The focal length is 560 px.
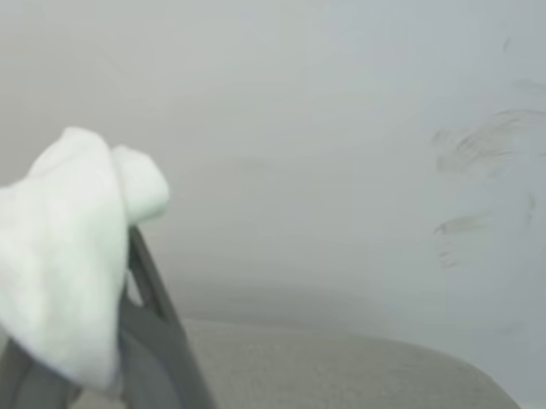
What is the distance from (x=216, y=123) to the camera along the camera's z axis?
1.591 ft

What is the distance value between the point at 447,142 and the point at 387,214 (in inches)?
3.28

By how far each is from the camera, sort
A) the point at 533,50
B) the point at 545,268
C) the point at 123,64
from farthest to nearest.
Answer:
the point at 545,268
the point at 533,50
the point at 123,64

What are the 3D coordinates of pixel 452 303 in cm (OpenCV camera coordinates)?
(18.3, 10.5, 67.0)

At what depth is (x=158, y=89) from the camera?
1.490ft

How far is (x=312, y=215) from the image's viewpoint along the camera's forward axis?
1.853ft

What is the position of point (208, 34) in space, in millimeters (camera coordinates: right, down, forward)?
(-49, -133, 436)

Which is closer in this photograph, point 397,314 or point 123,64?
point 123,64

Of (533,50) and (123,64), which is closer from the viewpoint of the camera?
(123,64)

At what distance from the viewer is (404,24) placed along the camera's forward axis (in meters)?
0.465

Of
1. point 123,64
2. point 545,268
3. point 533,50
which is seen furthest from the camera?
point 545,268

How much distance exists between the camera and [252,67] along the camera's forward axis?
1.510ft

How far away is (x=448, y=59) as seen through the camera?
490 millimetres

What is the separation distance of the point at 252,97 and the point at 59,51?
0.164m

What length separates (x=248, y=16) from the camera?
17.10 inches

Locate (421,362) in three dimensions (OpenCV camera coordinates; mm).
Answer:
(110, 122, 482)

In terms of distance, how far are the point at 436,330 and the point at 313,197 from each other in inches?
9.82

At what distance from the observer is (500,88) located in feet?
1.688

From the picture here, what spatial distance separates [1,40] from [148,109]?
134mm

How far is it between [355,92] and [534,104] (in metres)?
0.147

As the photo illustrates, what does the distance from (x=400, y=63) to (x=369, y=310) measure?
286 millimetres

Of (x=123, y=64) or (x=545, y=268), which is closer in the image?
(x=123, y=64)

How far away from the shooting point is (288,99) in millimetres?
485
